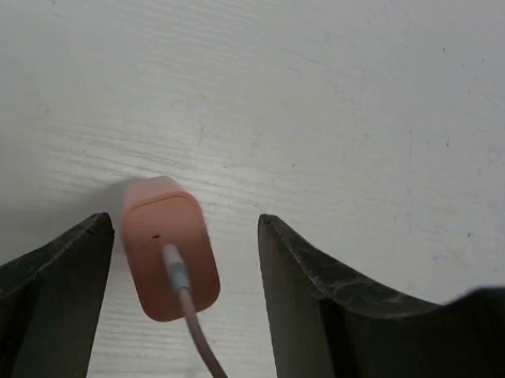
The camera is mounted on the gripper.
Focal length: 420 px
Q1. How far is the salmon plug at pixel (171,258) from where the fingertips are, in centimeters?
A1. The gap from the gripper tips to the salmon plug at pixel (171,258) is around 2.1 cm.

